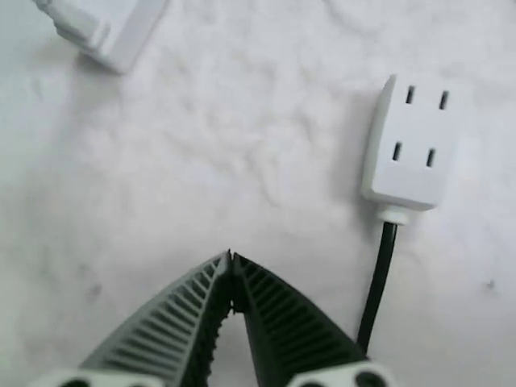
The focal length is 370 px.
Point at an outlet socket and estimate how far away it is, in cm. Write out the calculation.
Position in the image: (407, 145)
Endpoints: (399, 206), (420, 86)
Apparent size = sqrt((420 - 399)^2 + (206 - 86)^2) = 122 px
Real size ≈ 4.0 cm
Depth = focal length * real size / apparent size = 370 * 4.0 / 122 = 12.1 cm
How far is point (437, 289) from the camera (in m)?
0.134
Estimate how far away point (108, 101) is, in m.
0.153
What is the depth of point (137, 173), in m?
0.152
